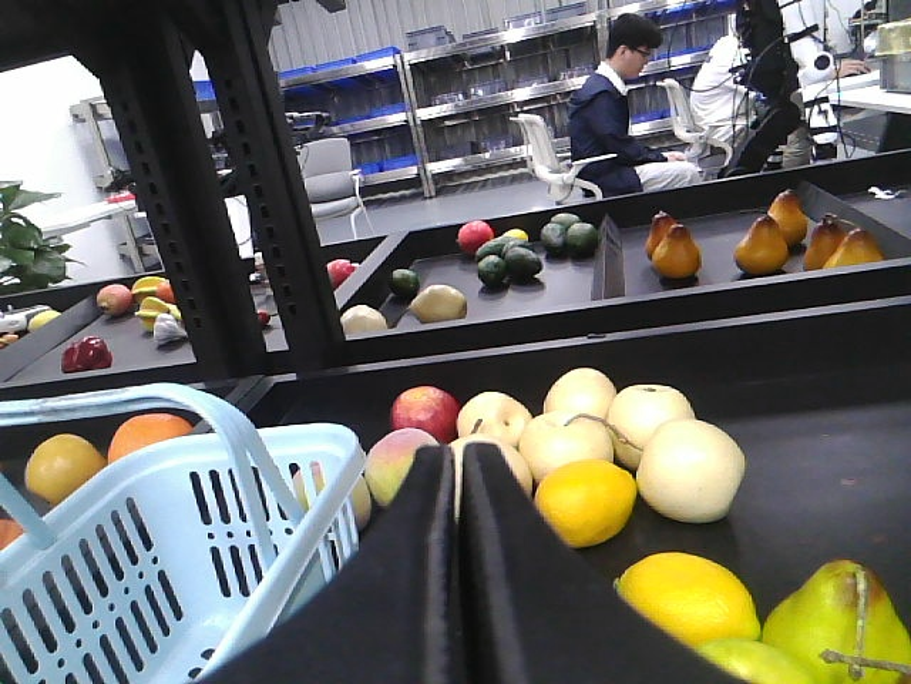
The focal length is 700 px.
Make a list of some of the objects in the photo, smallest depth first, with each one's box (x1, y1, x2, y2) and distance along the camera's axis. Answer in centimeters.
1. green pear: [762, 560, 911, 684], 36.4 cm
2. yellow lemon: [615, 551, 760, 647], 42.0 cm
3. light blue plastic basket: [0, 383, 364, 684], 54.7 cm
4. yellow lemon: [534, 459, 636, 549], 54.8 cm
5. red apple: [390, 386, 460, 443], 73.1 cm
6. orange fruit: [108, 413, 192, 463], 76.9 cm
7. pale yellow round fruit: [24, 433, 107, 506], 77.8 cm
8. brown pear: [823, 228, 884, 268], 91.5 cm
9. brown pear: [803, 214, 846, 271], 97.7 cm
10. brown pear: [734, 214, 789, 275], 107.9 cm
11. brown pear: [652, 224, 702, 279], 112.3 cm
12. brown pear: [767, 190, 809, 248], 116.8 cm
13. brown pear: [645, 211, 678, 259], 119.6 cm
14. red apple: [457, 219, 494, 255], 152.7 cm
15. red apple: [97, 284, 134, 316], 167.8 cm

